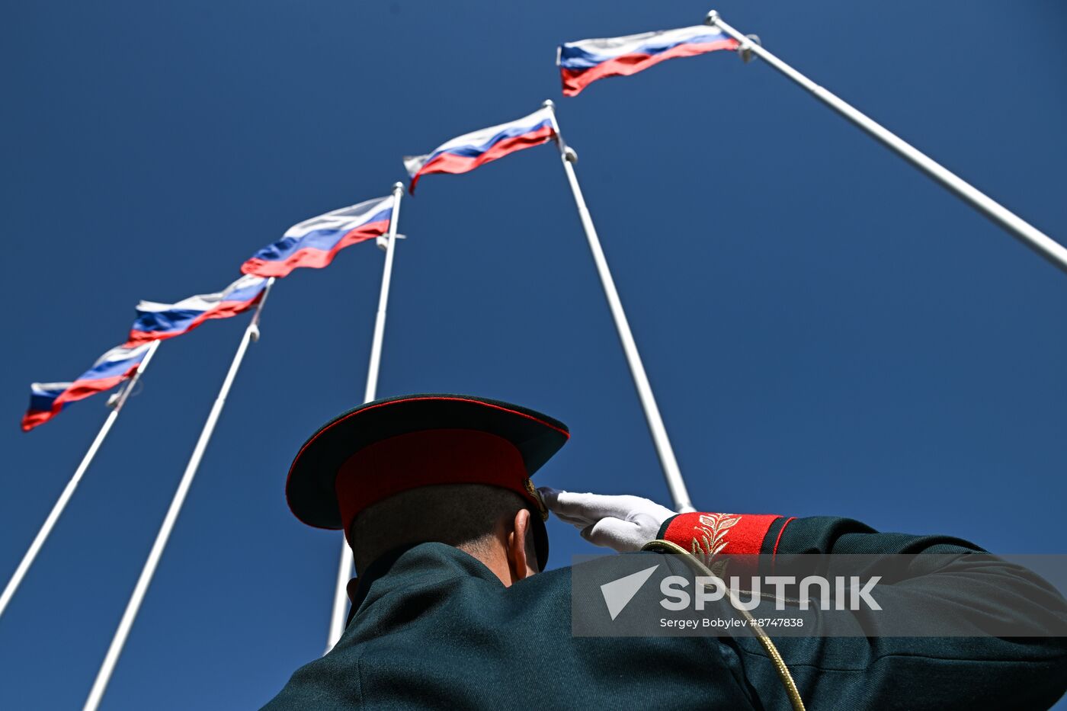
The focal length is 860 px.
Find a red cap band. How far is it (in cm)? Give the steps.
Position in the image: (426, 465)
Opposite edges: (334, 481), (520, 453)
Size in the image = √((520 - 334)² + (481 - 453)²) = 188 px
Physical size ≈ 17.7 cm
Distance = focal length · physical size / size in the image = 860 · 17.7 / 188 = 81.0 cm
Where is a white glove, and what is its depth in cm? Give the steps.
Position in the image: (608, 517)
Opposite edges: (544, 503), (658, 529)
Size in the image = √((658 - 544)² + (529 - 503)²) = 117 px
Physical size ≈ 12.9 cm
Distance = focal length · physical size / size in the image = 860 · 12.9 / 117 = 94.8 cm
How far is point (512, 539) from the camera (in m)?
0.790
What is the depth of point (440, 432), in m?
0.827
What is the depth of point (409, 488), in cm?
78.8
